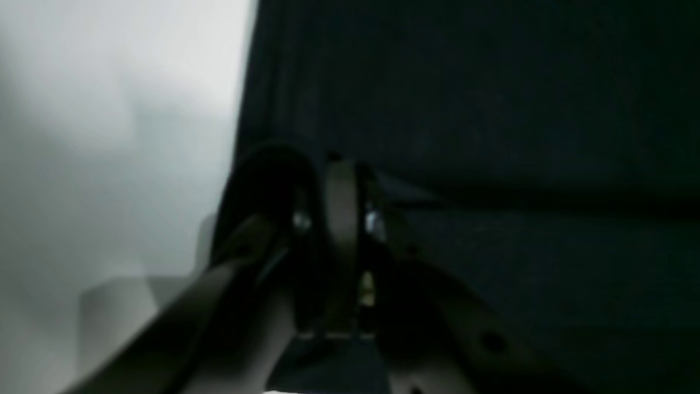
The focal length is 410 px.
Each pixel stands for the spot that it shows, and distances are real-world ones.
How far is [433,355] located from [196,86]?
15.1cm

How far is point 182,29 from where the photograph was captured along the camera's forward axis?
0.17 m

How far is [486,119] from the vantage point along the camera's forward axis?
18.3 centimetres

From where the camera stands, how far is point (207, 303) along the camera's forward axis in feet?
0.22

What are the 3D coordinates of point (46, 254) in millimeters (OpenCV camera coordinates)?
(-127, 24, 162)

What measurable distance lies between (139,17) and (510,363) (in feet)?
0.64

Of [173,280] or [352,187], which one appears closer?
[352,187]

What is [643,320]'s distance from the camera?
7.13 inches

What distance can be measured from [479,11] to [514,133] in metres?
0.06

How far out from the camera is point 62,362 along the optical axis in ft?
0.52

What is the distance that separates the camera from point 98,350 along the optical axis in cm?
16.0

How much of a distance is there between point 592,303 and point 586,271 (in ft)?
0.04

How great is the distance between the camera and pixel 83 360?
6.26 inches

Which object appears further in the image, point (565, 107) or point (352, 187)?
point (565, 107)

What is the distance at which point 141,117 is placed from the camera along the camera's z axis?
0.557ft

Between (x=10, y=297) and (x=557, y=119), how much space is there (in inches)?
9.68

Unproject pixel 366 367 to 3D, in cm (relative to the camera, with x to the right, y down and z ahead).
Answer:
(0.6, 6.7, 16.1)

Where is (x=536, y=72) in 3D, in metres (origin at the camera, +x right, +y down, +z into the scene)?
(0.083, -0.056, 0.184)

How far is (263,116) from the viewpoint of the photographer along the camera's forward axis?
0.17m

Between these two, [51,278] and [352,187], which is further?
[51,278]

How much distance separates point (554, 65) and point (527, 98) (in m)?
0.02
